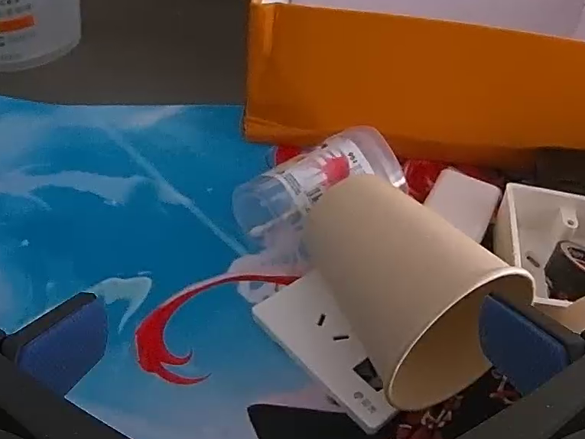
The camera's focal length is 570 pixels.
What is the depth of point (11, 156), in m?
0.36
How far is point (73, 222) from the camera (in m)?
0.32
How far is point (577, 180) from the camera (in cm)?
31.7
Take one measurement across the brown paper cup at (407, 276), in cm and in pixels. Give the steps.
Actual size ≈ 6.1 cm
Edges: (363, 345), (443, 220)
Size in pixels = √((443 − 363)² + (345 − 220)²) = 148 px
